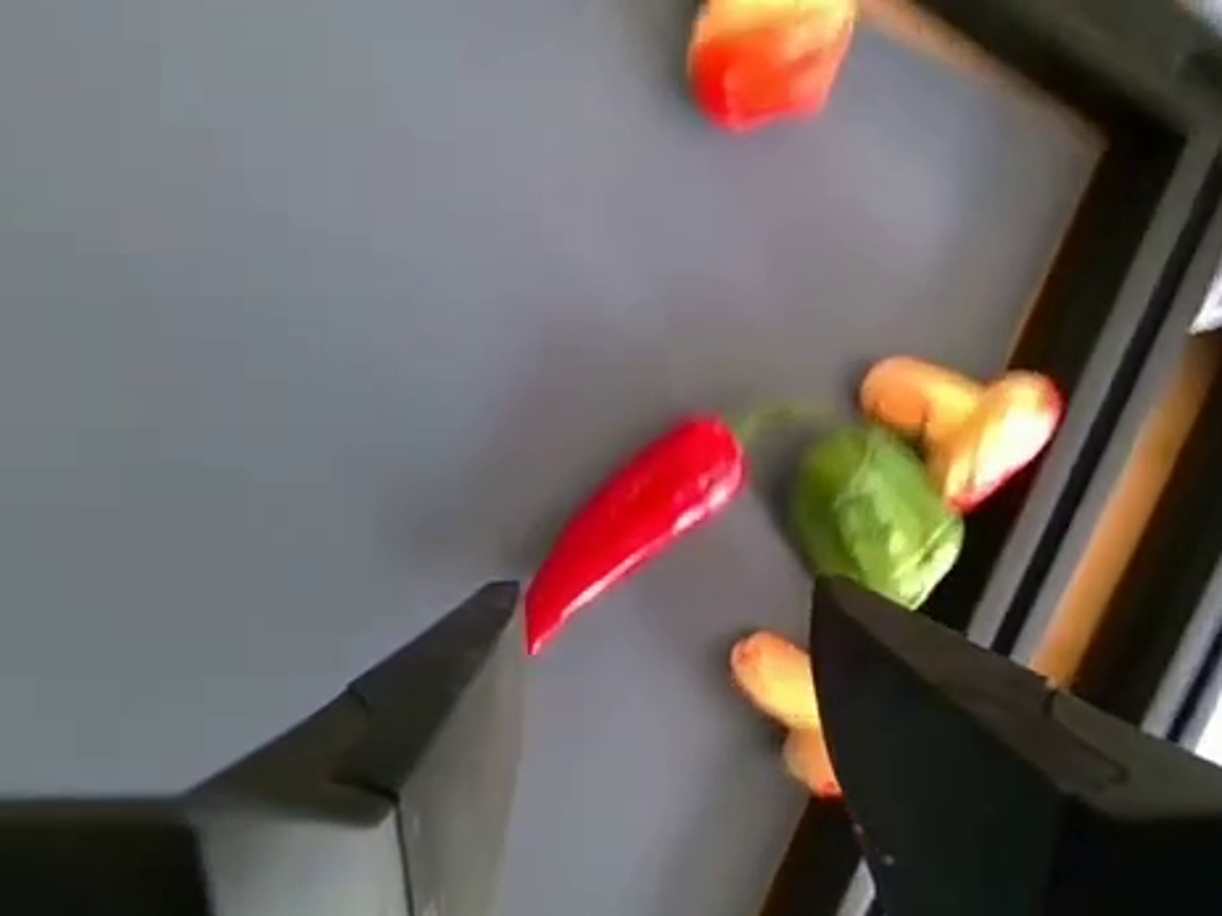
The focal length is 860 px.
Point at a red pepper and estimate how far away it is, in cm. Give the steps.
Pixel: (679, 479)
Edge pixels: (596, 495), (646, 560)
Size in pixels = sqrt((646 - 596)**2 + (560 - 495)**2) = 82 px
True size ~ 1.5 cm
Depth = focal length * true size / size in pixels = 860 * 1.5 / 82 = 15.7 cm
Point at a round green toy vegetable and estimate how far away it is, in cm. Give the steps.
Pixel: (880, 531)
Edge pixels: (794, 480), (963, 542)
Size in pixels = sqrt((963 - 794)**2 + (542 - 480)**2) = 180 px
True size ~ 3.3 cm
Depth = focal length * true size / size in pixels = 860 * 3.3 / 180 = 15.8 cm
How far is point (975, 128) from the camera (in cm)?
16.8
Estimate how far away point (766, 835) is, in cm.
18.9
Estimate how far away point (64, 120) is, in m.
0.129
